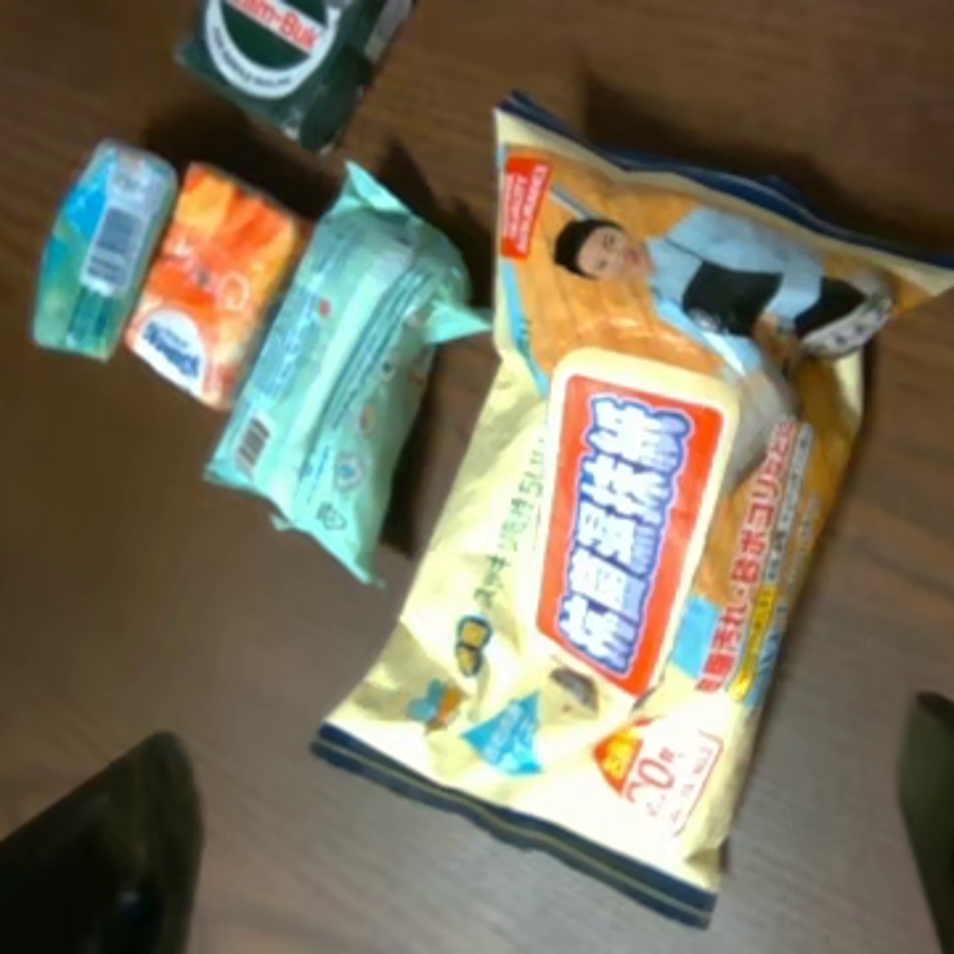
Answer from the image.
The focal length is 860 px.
gripper advance to level with the snack bag at (552,711) (cm)	13
the mint wipes pack at (287,54) side relative to gripper (left/right)	left
vertical TCP jog to the mint wipes pack at (287,54) in wrist frame (cm; count up as positive)	8
the mint wipes pack at (287,54) z distance from camera (cm)	29
